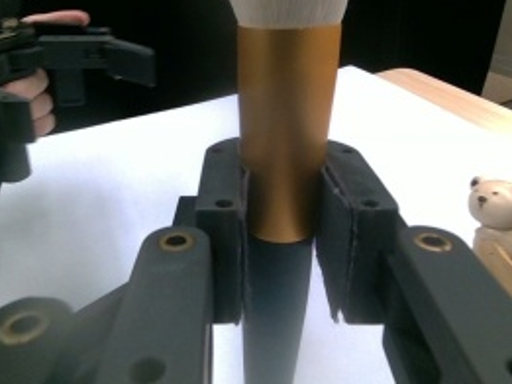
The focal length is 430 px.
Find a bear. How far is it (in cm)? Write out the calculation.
Location: (499, 196)
Endpoints: (500, 245), (503, 180)
Size in pixels = √((503 − 500)² + (245 − 180)²) = 65 px
Real size ≈ 3.1 cm
Depth = focal length × real size / size in pixels = 430 × 3.1 / 65 = 20.5 cm
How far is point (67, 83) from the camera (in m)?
0.298
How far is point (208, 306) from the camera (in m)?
0.060
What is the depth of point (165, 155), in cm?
47.1
